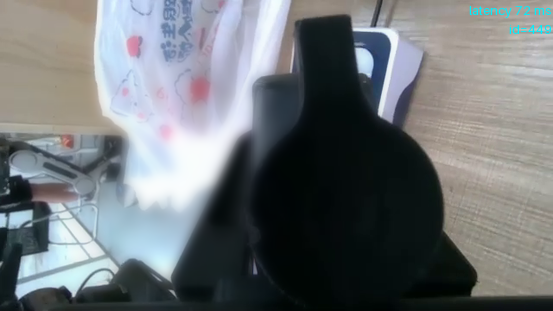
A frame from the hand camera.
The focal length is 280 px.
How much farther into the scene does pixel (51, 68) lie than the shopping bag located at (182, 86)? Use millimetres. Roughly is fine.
161
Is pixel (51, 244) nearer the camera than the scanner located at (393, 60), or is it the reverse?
scanner located at (393, 60)
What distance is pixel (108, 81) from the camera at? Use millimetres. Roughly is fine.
342
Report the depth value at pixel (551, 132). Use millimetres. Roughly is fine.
195
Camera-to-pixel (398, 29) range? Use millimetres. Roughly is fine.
259
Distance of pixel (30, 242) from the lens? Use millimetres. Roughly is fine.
2286
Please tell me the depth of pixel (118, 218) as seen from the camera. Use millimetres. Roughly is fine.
2157
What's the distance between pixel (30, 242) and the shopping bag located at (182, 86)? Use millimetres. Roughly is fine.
2763
